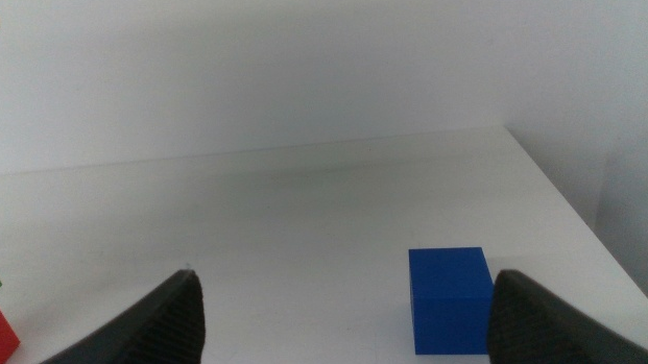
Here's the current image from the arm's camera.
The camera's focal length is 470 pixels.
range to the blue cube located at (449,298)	28.9 cm.
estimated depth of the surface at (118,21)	58.8 cm.
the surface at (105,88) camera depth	62.8 cm.
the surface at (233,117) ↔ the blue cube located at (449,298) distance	44.1 cm.
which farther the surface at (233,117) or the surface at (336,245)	The surface at (233,117).
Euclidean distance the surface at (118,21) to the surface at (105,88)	9.2 cm.
